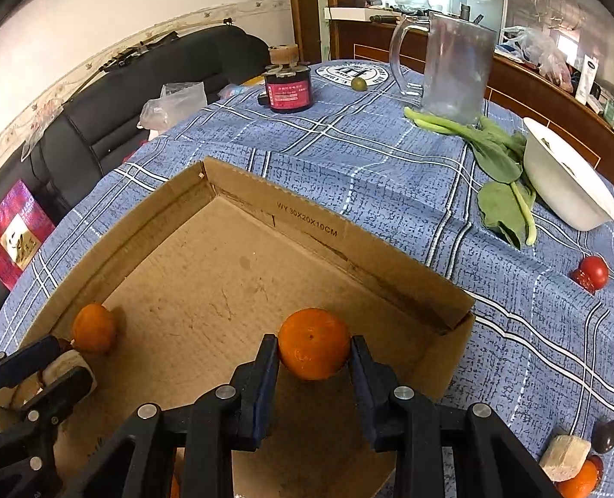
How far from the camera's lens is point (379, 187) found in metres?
0.170

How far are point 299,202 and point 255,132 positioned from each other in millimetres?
169

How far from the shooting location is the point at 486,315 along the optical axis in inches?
5.10

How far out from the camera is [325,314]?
0.115 m

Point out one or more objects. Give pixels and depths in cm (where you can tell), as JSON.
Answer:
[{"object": "whitish round fruit", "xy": [71, 360]}, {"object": "glass pitcher", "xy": [457, 66]}, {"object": "dark jar", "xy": [287, 88], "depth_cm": 27.7}, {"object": "tomato", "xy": [592, 272]}, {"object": "orange", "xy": [579, 483]}, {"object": "tan chunk", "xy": [566, 452]}]

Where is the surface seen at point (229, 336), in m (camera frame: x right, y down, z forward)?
(-0.043, 0.048, 0.136)

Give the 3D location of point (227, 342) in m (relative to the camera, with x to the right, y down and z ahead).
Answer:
(-0.043, 0.051, 0.133)

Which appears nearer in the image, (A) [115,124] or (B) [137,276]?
(B) [137,276]

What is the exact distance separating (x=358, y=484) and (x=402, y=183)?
19.2 centimetres

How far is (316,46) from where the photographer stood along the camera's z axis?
43.02 inches

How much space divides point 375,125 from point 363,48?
34.83 inches

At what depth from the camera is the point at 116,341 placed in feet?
0.442

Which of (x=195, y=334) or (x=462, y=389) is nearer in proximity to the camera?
(x=462, y=389)

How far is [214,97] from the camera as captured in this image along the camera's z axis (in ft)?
2.751

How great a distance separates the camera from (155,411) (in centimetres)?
6.0

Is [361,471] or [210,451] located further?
[361,471]

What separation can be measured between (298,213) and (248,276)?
0.049 m

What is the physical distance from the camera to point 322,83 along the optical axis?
360 mm
